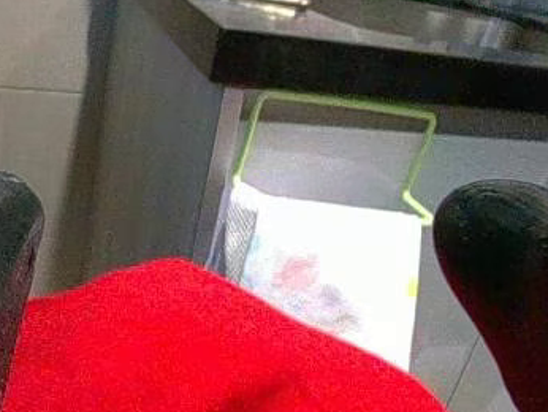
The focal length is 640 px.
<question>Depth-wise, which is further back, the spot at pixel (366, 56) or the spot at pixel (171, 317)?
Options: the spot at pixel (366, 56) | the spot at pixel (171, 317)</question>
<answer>the spot at pixel (366, 56)</answer>
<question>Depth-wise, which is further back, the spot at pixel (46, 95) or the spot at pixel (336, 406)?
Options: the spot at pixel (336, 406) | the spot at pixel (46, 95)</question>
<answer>the spot at pixel (46, 95)</answer>
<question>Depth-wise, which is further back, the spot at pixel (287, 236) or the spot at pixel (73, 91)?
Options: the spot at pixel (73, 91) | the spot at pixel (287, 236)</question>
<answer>the spot at pixel (73, 91)</answer>
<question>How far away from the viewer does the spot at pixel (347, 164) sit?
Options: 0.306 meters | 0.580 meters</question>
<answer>0.580 meters</answer>
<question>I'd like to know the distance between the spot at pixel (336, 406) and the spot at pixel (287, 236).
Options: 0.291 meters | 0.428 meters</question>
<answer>0.291 meters</answer>
